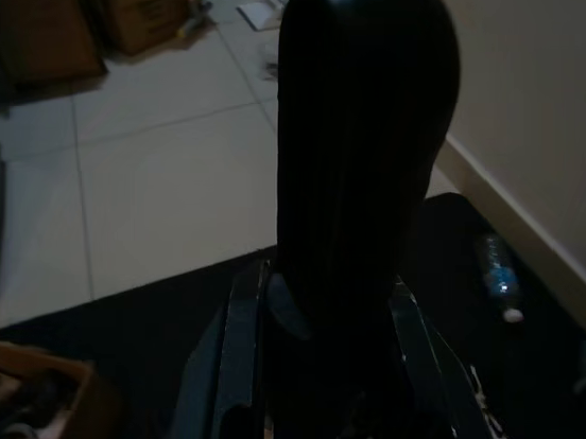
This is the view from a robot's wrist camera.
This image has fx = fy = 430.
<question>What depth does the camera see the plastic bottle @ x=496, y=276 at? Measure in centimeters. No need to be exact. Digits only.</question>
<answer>71</answer>
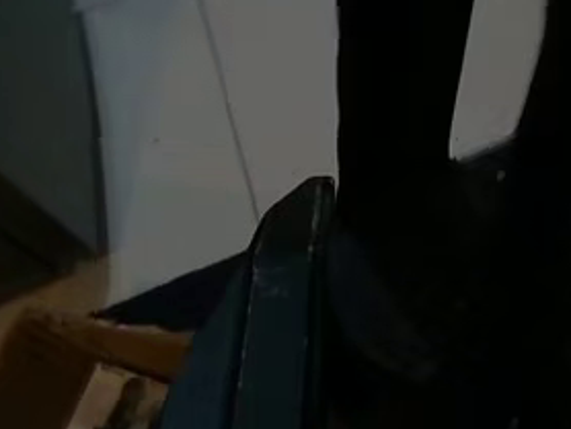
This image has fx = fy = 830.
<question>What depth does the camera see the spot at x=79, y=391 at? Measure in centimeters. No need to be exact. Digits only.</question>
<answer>76</answer>
